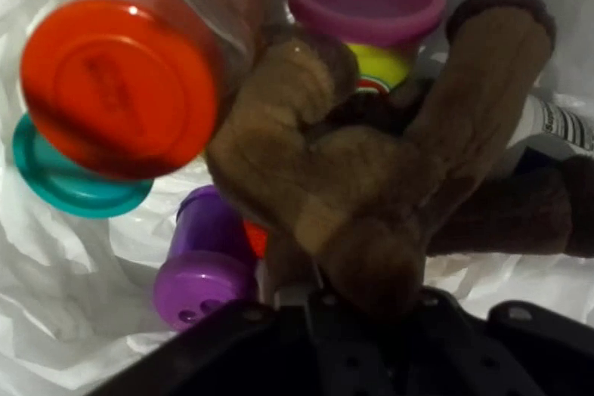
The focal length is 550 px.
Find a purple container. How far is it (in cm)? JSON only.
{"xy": [205, 277], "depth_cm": 22.6}
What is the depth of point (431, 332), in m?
0.112
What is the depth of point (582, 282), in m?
0.249
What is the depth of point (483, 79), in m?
0.141
